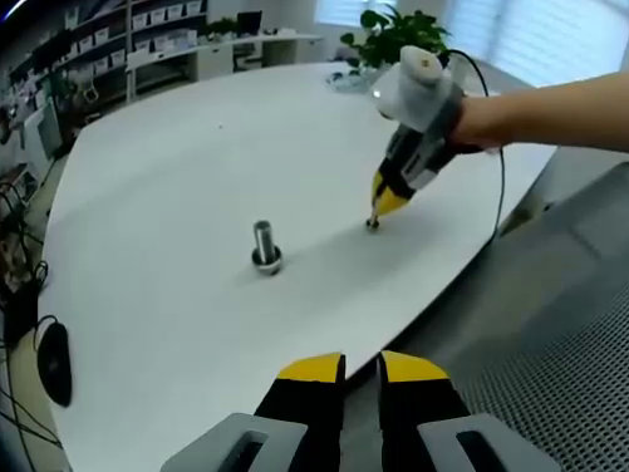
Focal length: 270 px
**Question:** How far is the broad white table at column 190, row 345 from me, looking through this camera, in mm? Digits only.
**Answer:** 251

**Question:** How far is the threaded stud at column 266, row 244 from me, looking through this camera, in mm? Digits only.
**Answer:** 290

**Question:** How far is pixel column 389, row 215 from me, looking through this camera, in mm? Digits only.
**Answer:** 399

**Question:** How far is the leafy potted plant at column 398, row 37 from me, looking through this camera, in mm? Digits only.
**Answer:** 718

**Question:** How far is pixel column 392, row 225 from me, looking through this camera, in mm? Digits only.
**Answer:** 384

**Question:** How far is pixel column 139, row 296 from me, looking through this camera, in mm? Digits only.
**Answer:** 286

